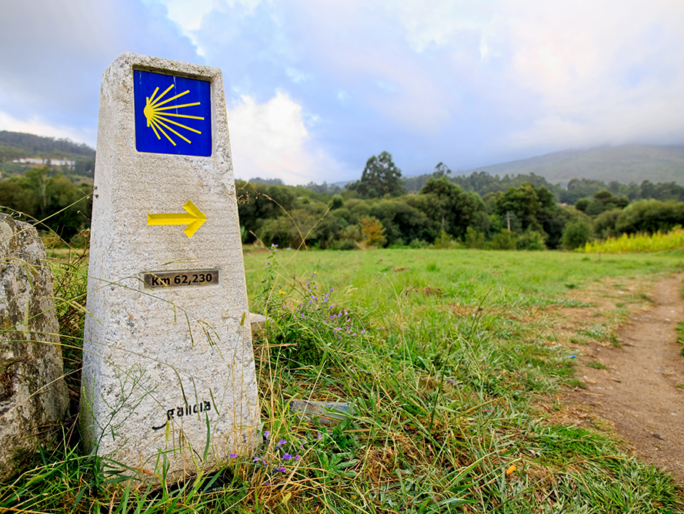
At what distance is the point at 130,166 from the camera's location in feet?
6.63

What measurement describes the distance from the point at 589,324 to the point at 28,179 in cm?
1806

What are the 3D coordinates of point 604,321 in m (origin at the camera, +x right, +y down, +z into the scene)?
(3.96, 0.98, 6.16)

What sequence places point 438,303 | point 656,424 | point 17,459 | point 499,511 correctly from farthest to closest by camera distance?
point 438,303 > point 656,424 > point 499,511 > point 17,459

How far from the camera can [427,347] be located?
12.1ft

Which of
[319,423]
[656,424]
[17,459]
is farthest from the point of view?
[656,424]

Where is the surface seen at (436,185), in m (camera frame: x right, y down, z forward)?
(11.29, -8.55, 48.34)

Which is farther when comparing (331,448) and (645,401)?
(645,401)

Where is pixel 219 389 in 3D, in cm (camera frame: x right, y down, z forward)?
(-69, 75, 225)

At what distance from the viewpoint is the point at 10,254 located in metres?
2.02

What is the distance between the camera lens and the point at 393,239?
126 ft

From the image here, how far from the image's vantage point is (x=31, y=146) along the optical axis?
19.3 meters

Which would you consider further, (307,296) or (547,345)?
(547,345)

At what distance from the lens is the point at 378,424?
101 inches

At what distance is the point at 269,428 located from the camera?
2.46 m

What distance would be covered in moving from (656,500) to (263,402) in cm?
241

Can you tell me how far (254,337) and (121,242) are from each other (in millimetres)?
1512

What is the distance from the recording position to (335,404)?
107 inches

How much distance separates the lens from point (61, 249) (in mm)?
3425

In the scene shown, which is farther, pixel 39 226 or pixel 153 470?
pixel 39 226

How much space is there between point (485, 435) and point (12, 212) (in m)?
3.23

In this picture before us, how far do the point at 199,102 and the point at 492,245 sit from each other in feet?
102

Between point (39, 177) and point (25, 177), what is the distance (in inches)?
16.9
